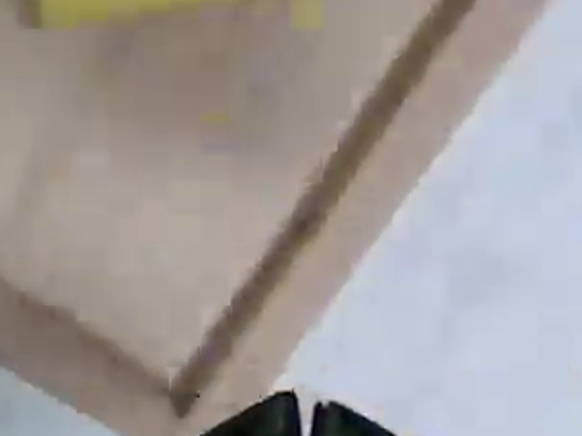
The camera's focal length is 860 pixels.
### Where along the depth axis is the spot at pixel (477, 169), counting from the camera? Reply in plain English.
Its depth is about 0.160 m.

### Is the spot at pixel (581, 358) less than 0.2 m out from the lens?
Yes

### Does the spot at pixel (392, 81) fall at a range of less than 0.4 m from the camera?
Yes

